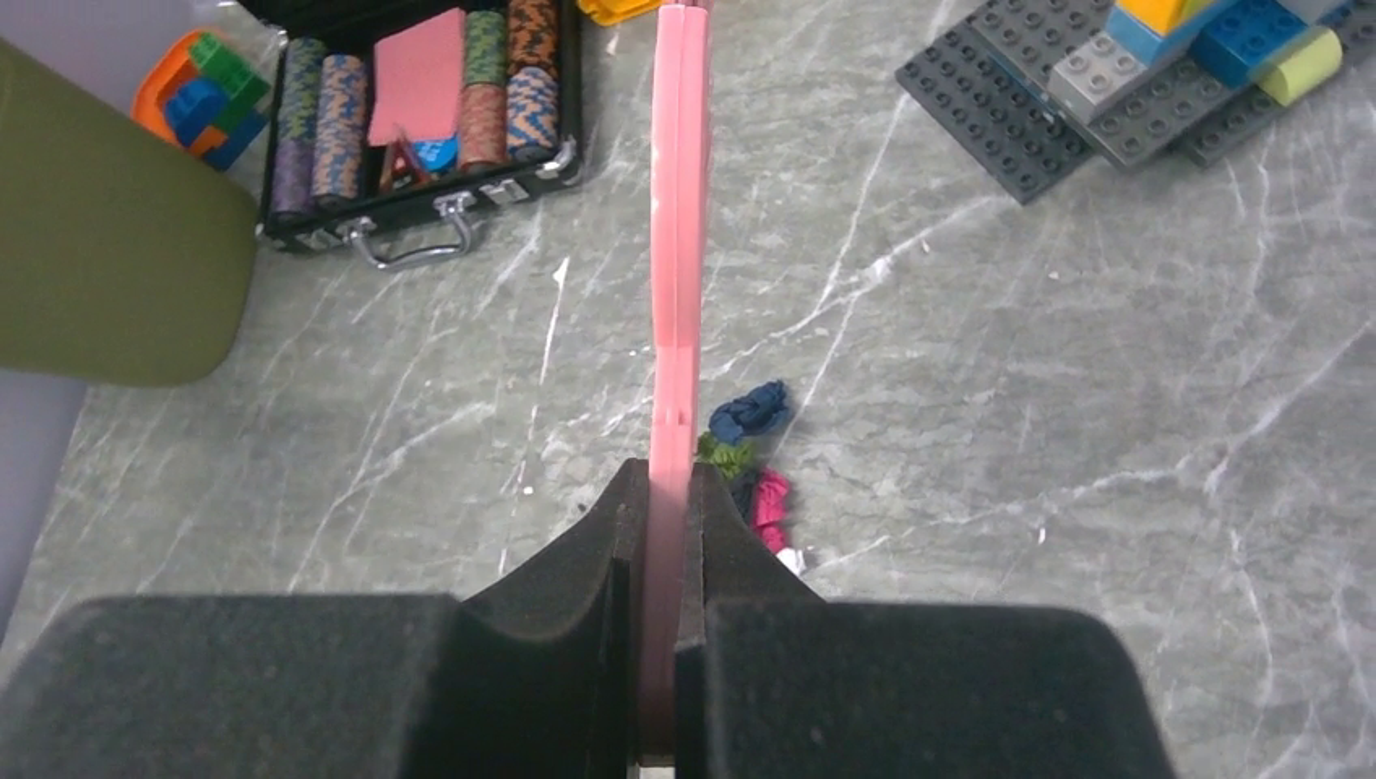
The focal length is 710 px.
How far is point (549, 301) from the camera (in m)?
0.529
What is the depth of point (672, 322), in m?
0.145
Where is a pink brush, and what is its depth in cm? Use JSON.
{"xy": [680, 137], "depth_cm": 13.5}
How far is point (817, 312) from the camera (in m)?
0.461
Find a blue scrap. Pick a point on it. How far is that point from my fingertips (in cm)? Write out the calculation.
Where the fingertips would meet: at (673, 475), depth ≈ 14.9 cm
Blue scrap: at (752, 414), depth ≈ 43.5 cm
Forward = object depth − fingertip depth = 43.5 − 14.9 = 28.6 cm
Right of the fingertips ≈ 3.7 cm
Down from the fingertips ≈ -0.1 cm
Distance = √(forward² + right² + down²) = √(28.6² + 3.7² + (-0.1)²) = 28.8 cm
